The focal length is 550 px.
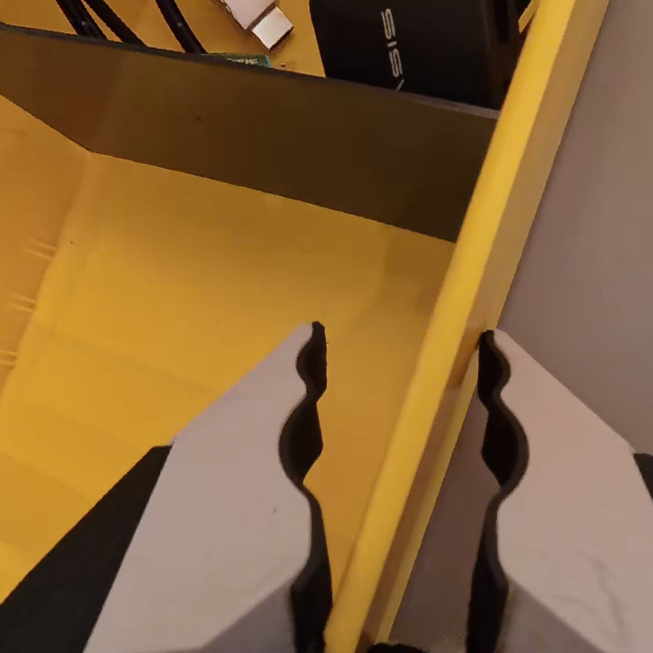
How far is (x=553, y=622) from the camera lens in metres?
0.059

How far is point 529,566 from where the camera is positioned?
2.60 inches

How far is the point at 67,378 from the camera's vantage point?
0.768ft

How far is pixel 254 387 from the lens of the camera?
0.362 feet

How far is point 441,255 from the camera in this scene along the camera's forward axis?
7.27 inches

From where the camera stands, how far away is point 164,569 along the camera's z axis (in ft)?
0.237

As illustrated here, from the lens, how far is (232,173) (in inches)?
8.27

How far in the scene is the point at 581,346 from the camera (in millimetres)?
162

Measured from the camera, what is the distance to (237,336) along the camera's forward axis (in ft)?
0.685
